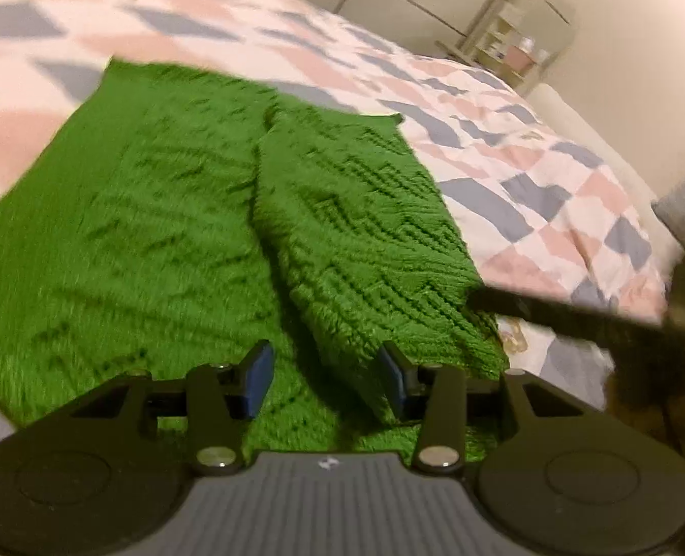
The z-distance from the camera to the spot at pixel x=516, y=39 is 1.716 m.
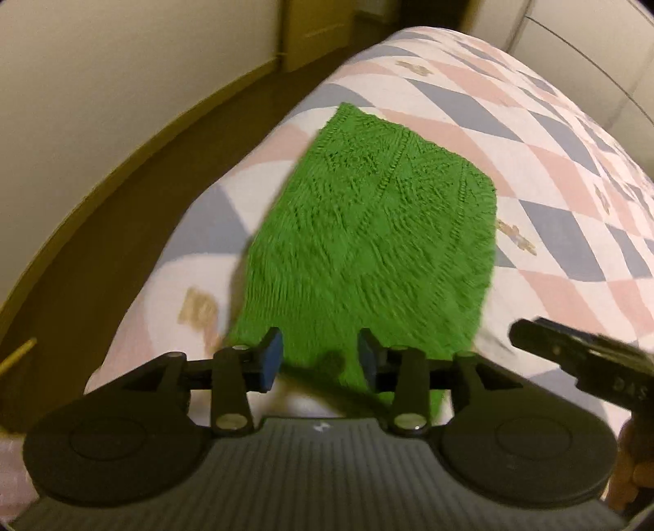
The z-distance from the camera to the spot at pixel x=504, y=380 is 0.073 m.
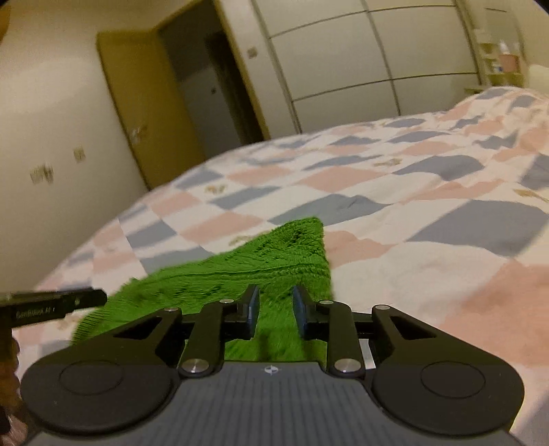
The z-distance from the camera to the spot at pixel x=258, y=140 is 3.527 m.
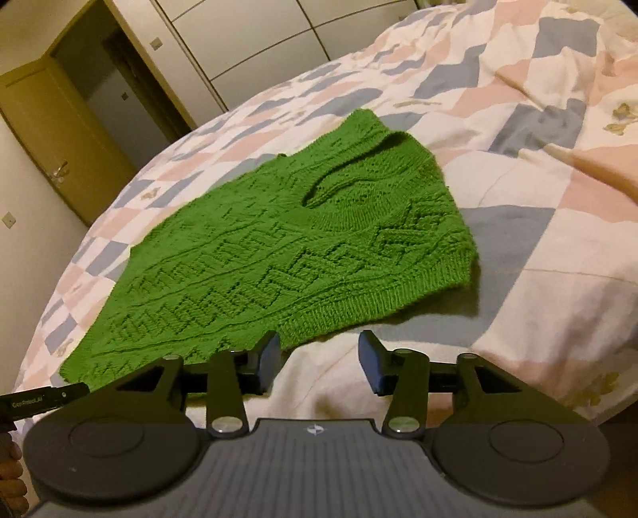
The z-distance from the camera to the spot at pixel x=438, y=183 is 0.232 m.
